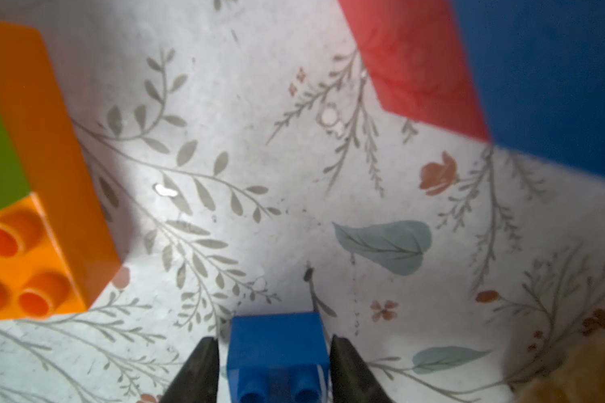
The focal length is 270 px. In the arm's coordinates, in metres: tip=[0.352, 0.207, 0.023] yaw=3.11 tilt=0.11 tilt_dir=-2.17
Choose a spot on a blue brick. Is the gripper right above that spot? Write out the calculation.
Blue brick: pixel (278, 350)
Going straight down, the gripper lands at: (276, 355)
Error right in the picture ~ 0.001 m
Error up in the picture ~ 0.011 m
Picture right, in the arm's axes = (cos(yaw), sin(yaw)) = (cos(3.11), sin(3.11)) = (-1.000, 0.032)
Picture up, in the arm's axes = (-sin(yaw), cos(yaw)) = (-0.032, -1.000)
Move = error right * picture right + error up * picture up = 0.001 * (-1.000, 0.032) + 0.011 * (-0.032, -1.000) = (-0.001, -0.011) m
Goal = tip + move = (0.352, 0.207) + (-0.001, -0.011) = (0.351, 0.196) m
Length of the move = sqrt((-0.001)**2 + (-0.011)**2) = 0.011 m
Lined up (within 0.02 m)? 0.011 < 0.02, so yes
